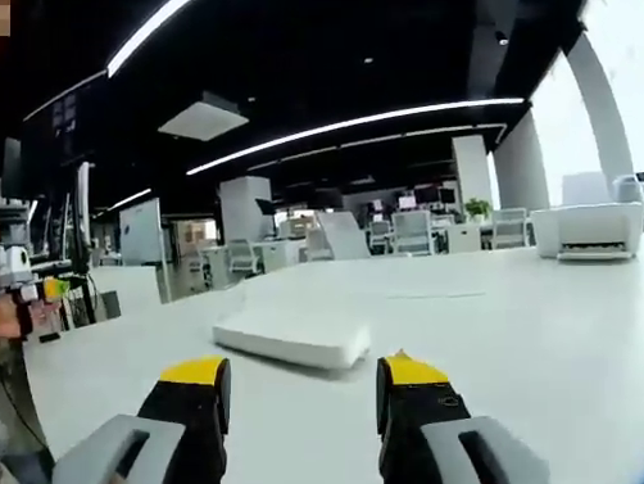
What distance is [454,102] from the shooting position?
3384 mm

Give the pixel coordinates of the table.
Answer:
[535, 349]

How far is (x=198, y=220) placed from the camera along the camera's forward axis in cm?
504.2

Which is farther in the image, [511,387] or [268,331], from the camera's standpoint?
[268,331]

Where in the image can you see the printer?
(588, 231)

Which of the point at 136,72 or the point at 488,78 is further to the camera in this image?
the point at 488,78

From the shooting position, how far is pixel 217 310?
0.560 m

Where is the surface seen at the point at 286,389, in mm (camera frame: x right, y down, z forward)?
(-34, 150, 244)

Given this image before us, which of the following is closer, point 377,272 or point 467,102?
point 377,272

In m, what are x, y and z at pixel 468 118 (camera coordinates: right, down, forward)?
(2.999, -2.444, 4.459)

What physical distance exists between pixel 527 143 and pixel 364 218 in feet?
12.439

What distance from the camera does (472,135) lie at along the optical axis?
16.092ft

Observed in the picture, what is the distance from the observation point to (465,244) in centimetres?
279.9

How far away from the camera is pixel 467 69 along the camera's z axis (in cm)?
274.3

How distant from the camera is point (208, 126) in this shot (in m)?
3.302

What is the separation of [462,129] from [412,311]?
566.4 cm

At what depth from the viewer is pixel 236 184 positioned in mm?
5219

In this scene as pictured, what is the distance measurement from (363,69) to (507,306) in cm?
342.2

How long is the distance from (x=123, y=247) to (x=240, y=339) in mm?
2966
